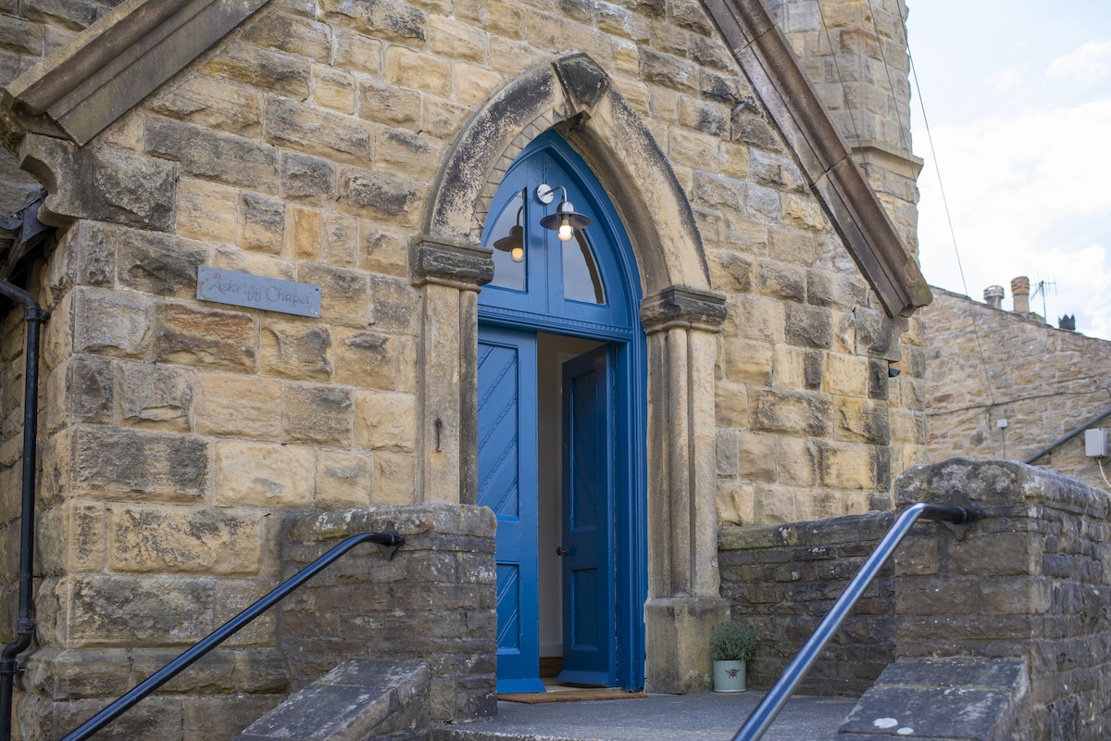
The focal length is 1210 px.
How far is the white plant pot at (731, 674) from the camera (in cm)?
704.3
